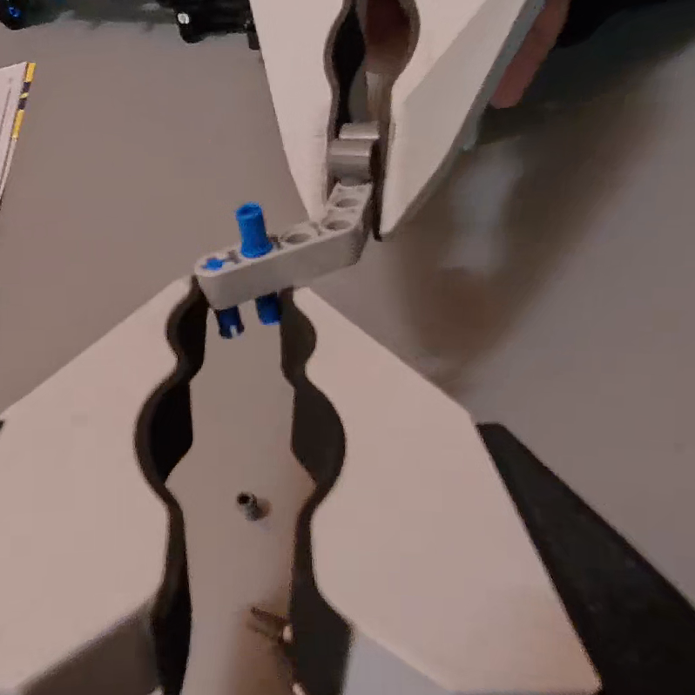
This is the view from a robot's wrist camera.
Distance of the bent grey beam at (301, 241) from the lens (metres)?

0.132 m.

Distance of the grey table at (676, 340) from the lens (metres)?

0.208 m.

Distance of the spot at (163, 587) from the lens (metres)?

0.070 m.

